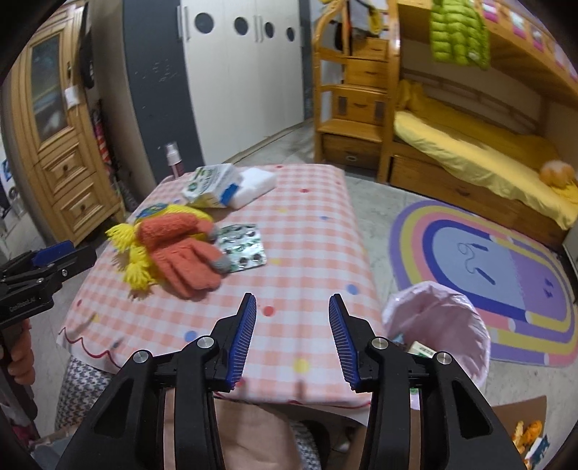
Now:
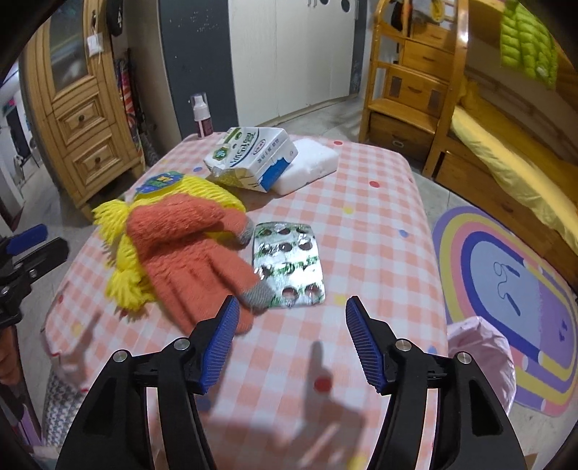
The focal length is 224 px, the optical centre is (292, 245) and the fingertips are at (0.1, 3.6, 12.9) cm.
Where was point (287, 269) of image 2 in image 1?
[241, 248]
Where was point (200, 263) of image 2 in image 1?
[186, 249]
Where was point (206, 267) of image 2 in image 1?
[190, 251]
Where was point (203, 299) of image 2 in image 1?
[189, 267]
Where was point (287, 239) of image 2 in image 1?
[240, 232]
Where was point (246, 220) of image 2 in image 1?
[213, 226]
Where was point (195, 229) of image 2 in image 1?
[181, 231]
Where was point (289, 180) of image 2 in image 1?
[241, 197]
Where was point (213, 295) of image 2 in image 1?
[196, 265]
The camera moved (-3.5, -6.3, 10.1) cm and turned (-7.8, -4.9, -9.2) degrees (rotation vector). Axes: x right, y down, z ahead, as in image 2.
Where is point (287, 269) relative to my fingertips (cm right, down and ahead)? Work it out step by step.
In image 1: (241, 248)
Lens distortion: small
Corrected for the turn = (241, 248) rotated by (7.8, 4.9, 9.2) degrees = (263, 211)
Disparity in y = 211 - 269 = -58 px
Pixels from centre = 211 - 245 = -34 px
Depth = (focal length * move down - pixels from centre * move ahead) / disparity = (224 * (-6.3) - (-34) * 10.1) / (-58) = (-1411.2 - (-343.4)) / (-58) = -1067.8 / (-58) = 18.4 cm
Right of the camera = (x - centre x) * depth / focal length = (287 - 292) * 18.4 / 224 = -0.4 cm
Down from the camera = (y - centre y) * depth / focal length = (269 - 245) * 18.4 / 224 = 2.0 cm
From the fingertips = (right, down, depth) - fingertips = (-0.4, 2.0, 18.4) - (0.1, 3.6, 12.9) = (-0.5, -1.6, 5.5) cm
Between the fingers? no
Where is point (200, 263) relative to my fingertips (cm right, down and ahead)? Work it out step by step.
In image 1: (186, 249)
Lens distortion: small
Corrected for the turn = (186, 249) rotated by (7.8, 4.9, 9.2) degrees = (211, 204)
Disparity in y = 204 - 263 = -59 px
Pixels from centre = 204 - 245 = -41 px
Depth = (focal length * move down - pixels from centre * move ahead) / disparity = (224 * (-6.3) - (-41) * 10.1) / (-59) = (-1411.2 - (-414.1)) / (-59) = -997.1 / (-59) = 16.9 cm
Right of the camera: about -7.4 cm
Down from the camera: about 1.4 cm
From the fingertips = (right, down, depth) - fingertips = (-7.4, 1.4, 16.9) - (0.1, 3.6, 12.9) = (-7.5, -2.2, 4.0) cm
Between the fingers? no
